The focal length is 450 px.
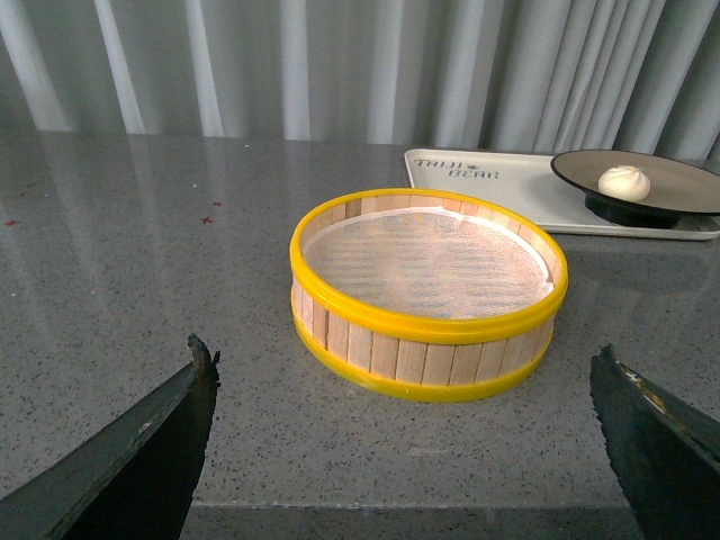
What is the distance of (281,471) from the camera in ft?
0.83

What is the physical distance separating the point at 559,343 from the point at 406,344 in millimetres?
158

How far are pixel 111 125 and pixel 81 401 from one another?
675 mm

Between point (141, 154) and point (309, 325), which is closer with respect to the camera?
point (309, 325)

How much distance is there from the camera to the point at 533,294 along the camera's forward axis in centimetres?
34.6

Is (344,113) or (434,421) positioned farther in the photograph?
(344,113)

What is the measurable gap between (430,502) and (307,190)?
1.484 feet

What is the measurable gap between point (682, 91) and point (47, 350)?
3.258 feet

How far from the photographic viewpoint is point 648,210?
50.8cm

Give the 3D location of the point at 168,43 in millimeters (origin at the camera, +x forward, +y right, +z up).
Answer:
(728, -312, 382)

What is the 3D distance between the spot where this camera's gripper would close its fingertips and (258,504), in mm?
181

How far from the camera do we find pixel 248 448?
0.27m

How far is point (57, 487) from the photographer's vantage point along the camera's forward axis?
0.06 meters

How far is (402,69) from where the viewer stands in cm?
73.0

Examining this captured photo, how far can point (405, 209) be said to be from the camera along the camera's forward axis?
0.46 m

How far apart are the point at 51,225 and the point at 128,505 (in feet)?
1.74

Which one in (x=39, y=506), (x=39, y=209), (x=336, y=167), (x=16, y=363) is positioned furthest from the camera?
(x=336, y=167)

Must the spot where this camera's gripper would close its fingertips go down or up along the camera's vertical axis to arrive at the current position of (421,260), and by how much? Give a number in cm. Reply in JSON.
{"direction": "up", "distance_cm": 3.6}

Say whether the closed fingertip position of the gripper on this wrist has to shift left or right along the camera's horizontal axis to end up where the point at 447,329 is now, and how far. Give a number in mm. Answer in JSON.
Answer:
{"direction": "right", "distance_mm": 44}

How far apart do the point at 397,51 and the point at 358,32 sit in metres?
0.07

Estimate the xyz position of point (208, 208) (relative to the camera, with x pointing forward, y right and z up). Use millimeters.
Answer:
(544, -182, 83)

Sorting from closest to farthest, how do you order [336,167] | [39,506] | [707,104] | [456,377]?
[39,506]
[456,377]
[336,167]
[707,104]

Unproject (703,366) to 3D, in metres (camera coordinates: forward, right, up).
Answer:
(0.347, 0.269, -0.070)

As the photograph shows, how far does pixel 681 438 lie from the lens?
0.243 feet

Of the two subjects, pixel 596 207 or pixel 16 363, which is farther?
pixel 596 207

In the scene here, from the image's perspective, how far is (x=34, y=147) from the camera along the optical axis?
72.0cm

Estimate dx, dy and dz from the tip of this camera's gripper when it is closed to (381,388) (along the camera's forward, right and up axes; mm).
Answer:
(200, 6, -54)
